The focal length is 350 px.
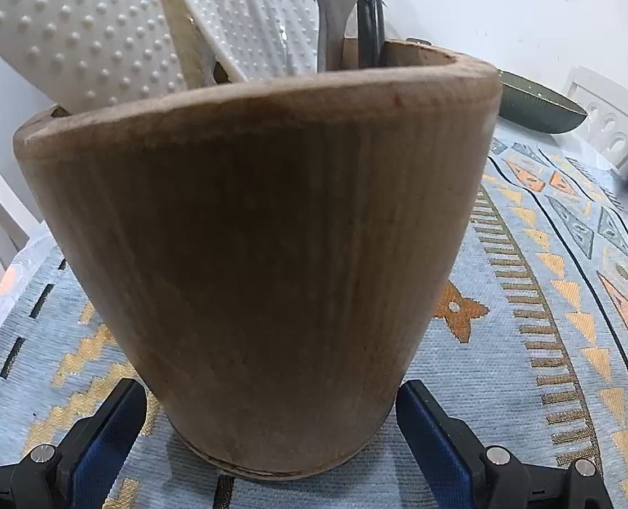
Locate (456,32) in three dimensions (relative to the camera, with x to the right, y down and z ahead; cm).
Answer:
(40.8, -61.8, 77.3)

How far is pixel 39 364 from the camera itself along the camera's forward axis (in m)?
0.21

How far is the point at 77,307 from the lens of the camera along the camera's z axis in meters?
0.25

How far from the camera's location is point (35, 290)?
26.1 cm

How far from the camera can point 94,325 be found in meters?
0.24

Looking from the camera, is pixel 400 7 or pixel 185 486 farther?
pixel 400 7

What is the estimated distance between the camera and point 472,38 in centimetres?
77.9

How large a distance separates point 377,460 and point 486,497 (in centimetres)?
13.1

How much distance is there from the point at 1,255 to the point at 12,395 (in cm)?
70.3

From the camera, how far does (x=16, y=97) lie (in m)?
0.59

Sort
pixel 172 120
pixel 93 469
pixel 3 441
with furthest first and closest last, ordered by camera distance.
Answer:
pixel 3 441
pixel 93 469
pixel 172 120

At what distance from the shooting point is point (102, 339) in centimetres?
22.9

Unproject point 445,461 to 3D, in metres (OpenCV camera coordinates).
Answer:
(0.038, 0.054, 0.078)

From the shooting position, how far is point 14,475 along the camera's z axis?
4.7 cm

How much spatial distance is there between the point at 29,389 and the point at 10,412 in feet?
0.09

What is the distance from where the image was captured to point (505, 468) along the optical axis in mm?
65

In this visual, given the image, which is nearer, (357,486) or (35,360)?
(357,486)

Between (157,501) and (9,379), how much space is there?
0.550 feet

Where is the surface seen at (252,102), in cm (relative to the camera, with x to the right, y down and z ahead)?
(-0.7, -2.0, 4.3)

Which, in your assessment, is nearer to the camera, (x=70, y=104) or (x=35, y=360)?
(x=70, y=104)

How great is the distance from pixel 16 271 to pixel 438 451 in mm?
418

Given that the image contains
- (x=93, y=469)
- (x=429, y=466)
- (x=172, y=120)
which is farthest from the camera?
(x=429, y=466)

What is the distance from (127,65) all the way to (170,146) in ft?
0.14
